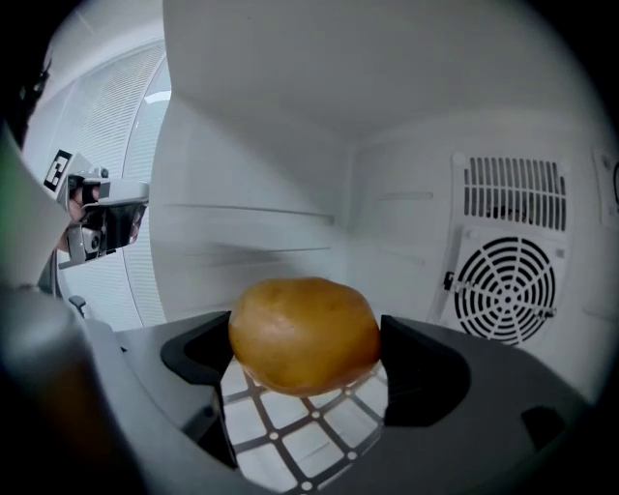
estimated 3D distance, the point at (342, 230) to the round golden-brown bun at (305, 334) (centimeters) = 14.0
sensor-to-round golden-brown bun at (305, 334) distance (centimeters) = 6.6
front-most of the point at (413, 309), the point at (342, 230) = point at (413, 309)
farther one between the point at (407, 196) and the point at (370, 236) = point at (370, 236)
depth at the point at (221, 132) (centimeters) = 9.4
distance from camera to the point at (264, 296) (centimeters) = 7.7
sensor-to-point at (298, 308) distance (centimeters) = 7.1
